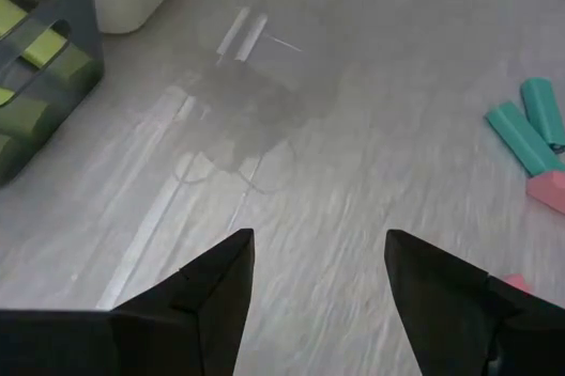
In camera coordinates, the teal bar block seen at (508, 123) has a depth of 295mm.
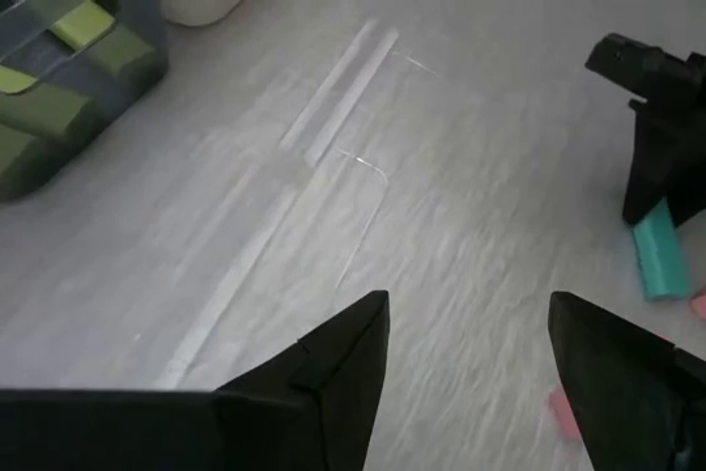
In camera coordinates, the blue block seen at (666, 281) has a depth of 263mm.
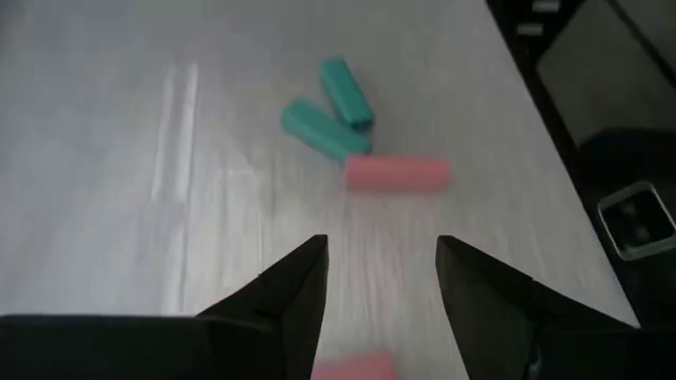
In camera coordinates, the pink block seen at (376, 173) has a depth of 243mm.
